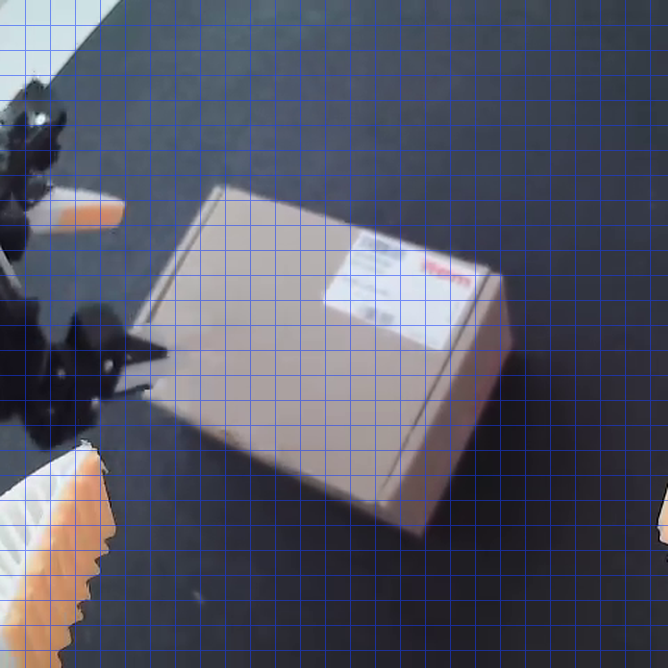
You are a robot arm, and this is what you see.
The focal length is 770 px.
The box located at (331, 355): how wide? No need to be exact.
130 mm

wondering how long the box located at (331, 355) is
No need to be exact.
193 mm

